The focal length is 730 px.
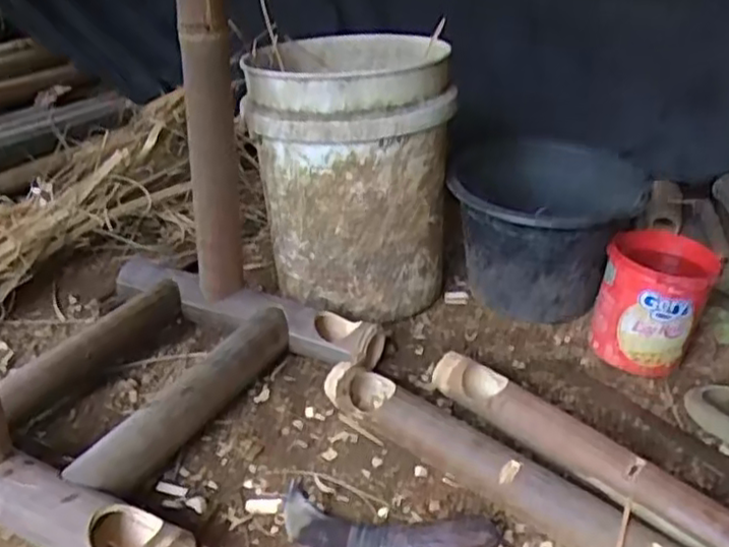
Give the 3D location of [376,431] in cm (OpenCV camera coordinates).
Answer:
(1.4, 18.5, 85.1)

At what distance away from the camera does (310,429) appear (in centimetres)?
86.6

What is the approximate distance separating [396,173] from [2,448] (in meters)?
0.549

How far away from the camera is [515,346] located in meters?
1.034

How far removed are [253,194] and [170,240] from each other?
0.559 ft

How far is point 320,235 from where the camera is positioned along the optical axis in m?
0.990

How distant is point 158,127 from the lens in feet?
4.042

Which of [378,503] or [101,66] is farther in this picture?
[101,66]

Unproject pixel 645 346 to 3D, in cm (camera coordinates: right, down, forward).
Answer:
(37.2, 9.6, 96.2)

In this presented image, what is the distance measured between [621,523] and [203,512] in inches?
16.41

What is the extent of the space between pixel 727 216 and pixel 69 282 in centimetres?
112.1

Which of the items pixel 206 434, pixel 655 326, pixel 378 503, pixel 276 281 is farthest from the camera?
pixel 276 281

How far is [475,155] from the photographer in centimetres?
125.9

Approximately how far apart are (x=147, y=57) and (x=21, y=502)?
1.116 meters

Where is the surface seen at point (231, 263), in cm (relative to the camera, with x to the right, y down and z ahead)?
(-18.1, -1.3, 98.6)

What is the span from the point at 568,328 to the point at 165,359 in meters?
0.577

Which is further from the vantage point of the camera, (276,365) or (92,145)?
(92,145)

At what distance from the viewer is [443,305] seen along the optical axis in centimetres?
111.2

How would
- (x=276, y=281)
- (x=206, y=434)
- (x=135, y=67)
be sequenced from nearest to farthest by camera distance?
1. (x=206, y=434)
2. (x=276, y=281)
3. (x=135, y=67)

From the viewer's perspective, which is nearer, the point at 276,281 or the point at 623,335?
the point at 623,335

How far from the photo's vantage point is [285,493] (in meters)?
0.771

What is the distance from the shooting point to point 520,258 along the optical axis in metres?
1.021

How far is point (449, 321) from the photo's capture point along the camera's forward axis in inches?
42.96
